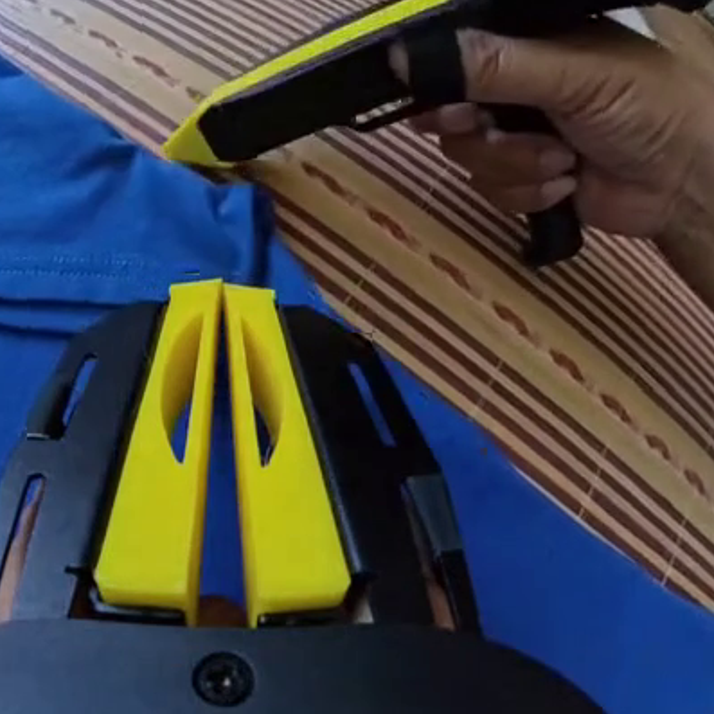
Operator: point <198, 4> further than 200 millimeters from cam
Yes or no?
Robot: Yes
Operator: I need to know which of point <589, 288> and point <243, 274> is farther from the camera.
Robot: Point <589, 288>
Operator: does point <222, 554> sit closer to the lens than point <466, 410> does
Yes or no?
Robot: Yes
Operator: What's the range from the camera to point <117, 132>? No need to be exact.
Robot: 252 millimeters
Operator: At what distance from the camera does point <414, 326> appear? No need to be exact.
Robot: 302 millimeters
Operator: What is the direct line distance between point <589, 288> and point <198, 4>? No need to be exact.
Robot: 385 millimeters
